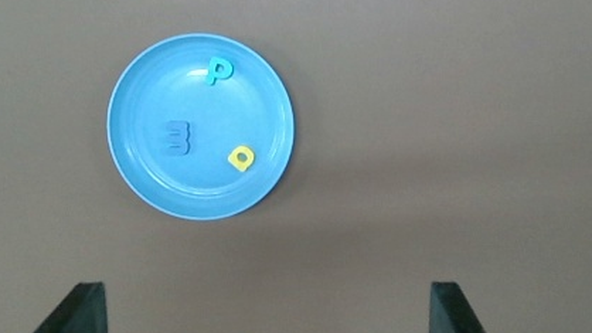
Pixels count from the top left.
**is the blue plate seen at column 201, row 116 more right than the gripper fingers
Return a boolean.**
false

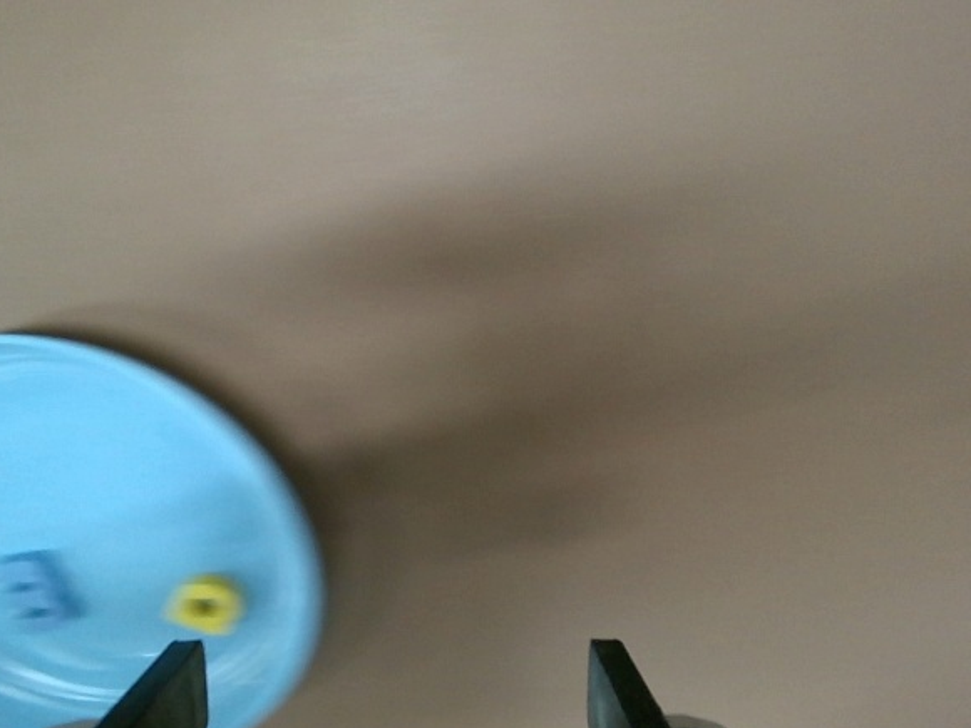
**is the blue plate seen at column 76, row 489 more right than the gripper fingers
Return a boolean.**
false

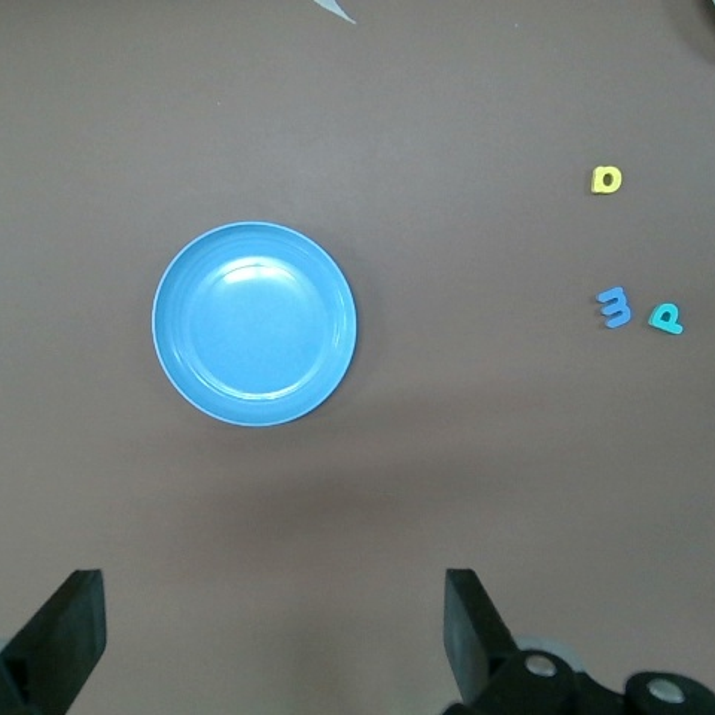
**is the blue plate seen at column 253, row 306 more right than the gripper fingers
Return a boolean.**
false

